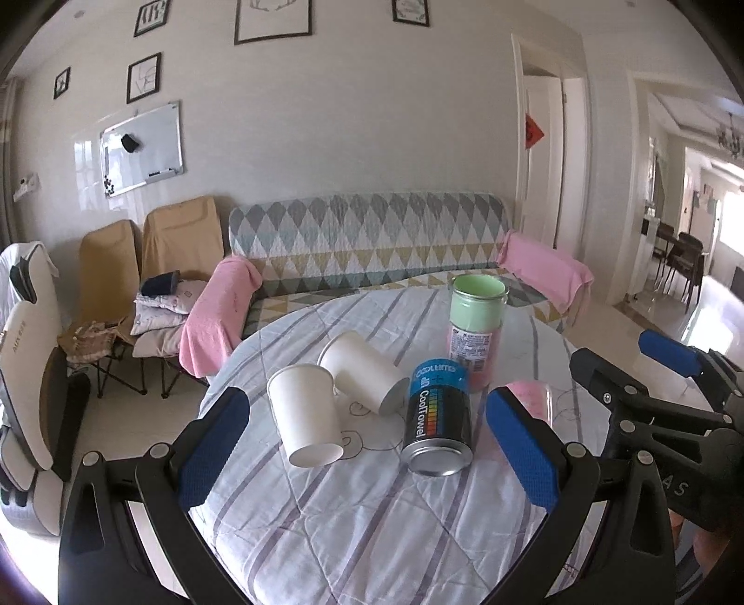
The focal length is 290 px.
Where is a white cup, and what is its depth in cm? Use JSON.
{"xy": [365, 374], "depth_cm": 29.0}
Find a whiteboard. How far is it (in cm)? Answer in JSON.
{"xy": [158, 158], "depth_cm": 108.7}
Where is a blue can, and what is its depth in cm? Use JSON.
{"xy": [437, 438], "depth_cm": 20.6}
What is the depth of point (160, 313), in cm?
104.5
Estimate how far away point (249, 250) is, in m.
1.26
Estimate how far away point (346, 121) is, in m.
1.28
